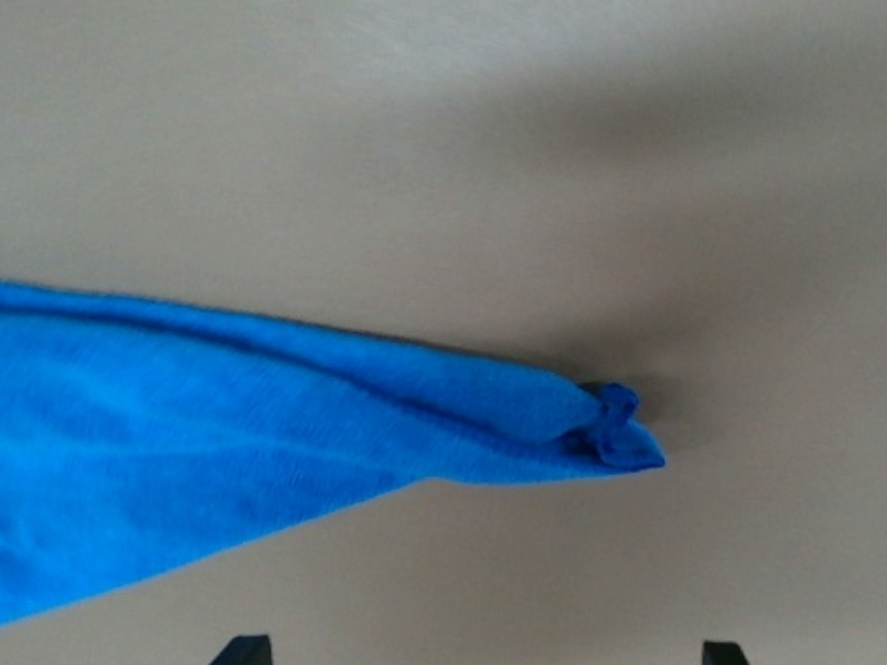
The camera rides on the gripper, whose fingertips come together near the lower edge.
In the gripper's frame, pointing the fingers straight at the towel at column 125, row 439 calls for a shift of 6in to the left and 1in up.
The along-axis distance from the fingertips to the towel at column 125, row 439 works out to 5in.
